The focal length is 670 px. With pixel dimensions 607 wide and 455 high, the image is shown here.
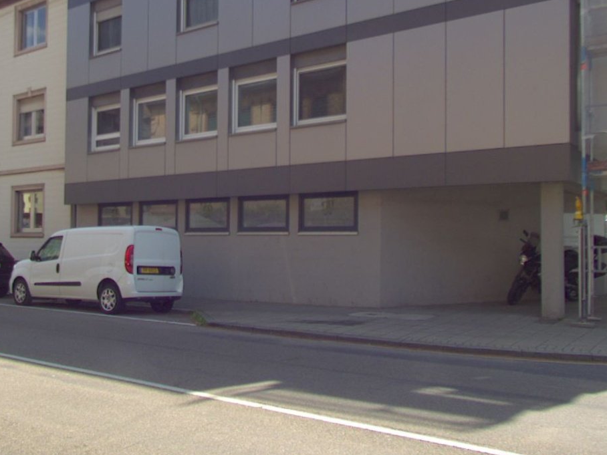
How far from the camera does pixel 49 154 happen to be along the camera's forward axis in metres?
20.3

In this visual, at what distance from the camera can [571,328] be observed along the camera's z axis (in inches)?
447

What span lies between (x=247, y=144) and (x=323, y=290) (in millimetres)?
3710

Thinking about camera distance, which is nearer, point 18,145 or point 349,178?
point 349,178

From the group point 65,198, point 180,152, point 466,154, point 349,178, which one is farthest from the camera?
point 65,198

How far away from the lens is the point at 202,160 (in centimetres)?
1629

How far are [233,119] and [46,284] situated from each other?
583cm

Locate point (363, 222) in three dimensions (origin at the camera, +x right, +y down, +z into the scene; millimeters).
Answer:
(1233, -114, 14504)

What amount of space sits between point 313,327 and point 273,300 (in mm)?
4593

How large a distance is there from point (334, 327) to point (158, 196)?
24.9 feet

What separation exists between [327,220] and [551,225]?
15.8ft

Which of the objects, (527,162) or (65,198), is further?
(65,198)

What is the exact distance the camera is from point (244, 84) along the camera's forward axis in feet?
52.4

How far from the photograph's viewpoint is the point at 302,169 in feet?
48.6

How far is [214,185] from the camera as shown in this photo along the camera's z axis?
52.7 feet

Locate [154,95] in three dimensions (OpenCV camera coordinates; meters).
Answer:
(-4.00, -3.46, 17.51)

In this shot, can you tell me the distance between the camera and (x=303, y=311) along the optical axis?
14148mm

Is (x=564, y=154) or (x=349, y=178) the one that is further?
(x=349, y=178)

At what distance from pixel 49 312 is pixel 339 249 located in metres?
6.56

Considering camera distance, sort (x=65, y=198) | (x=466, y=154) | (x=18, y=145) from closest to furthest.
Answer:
(x=466, y=154) < (x=65, y=198) < (x=18, y=145)

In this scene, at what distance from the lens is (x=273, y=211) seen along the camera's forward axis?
1571 cm

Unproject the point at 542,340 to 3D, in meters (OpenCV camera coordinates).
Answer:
(3.31, 1.55, 10.10)

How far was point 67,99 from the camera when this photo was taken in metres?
19.1
